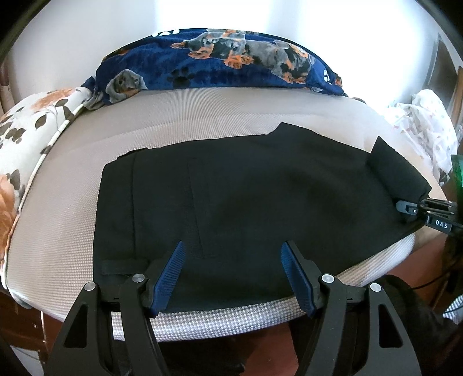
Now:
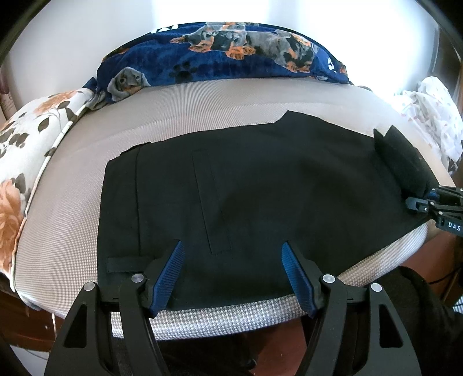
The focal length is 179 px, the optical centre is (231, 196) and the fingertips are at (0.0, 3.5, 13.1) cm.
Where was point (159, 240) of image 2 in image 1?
[153, 244]
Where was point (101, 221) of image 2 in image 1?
[97, 223]
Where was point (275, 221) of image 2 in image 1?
[267, 229]
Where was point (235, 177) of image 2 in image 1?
[228, 186]
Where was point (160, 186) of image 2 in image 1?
[156, 192]
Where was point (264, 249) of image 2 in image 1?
[256, 254]
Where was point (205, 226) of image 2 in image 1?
[198, 232]
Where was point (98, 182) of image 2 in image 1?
[93, 184]
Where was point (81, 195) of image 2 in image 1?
[75, 196]
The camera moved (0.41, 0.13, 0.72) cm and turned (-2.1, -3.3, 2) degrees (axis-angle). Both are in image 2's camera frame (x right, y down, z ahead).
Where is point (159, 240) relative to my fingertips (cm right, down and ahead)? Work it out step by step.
Match in image 1: (153, 244)
Lens distortion: small
With the camera's turn undone = (153, 244) rotated by (2.1, 3.3, -2) degrees = (167, 238)
Shift in x = 167 - 159 = 8 px, too small to triangulate
Depth ≈ 14.2 cm
Right of the camera ≈ -6.2 cm
Down from the camera ≈ 3.8 cm
Offset = (right, down, depth) - fingertips = (-6.2, 3.8, 14.2) - (0.0, 3.5, 13.1) = (-6.2, 0.3, 1.1) cm
Between the fingers? no
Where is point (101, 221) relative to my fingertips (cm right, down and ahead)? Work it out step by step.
Match in image 1: (97, 223)
Lens distortion: too large to triangulate
Depth ≈ 14.1 cm
Right of the camera ≈ -12.9 cm
Down from the camera ≈ 2.5 cm
Offset = (right, down, depth) - fingertips = (-12.9, 2.5, 14.1) - (0.0, 3.5, 13.1) = (-12.9, -1.0, 1.0) cm
Between the fingers? no
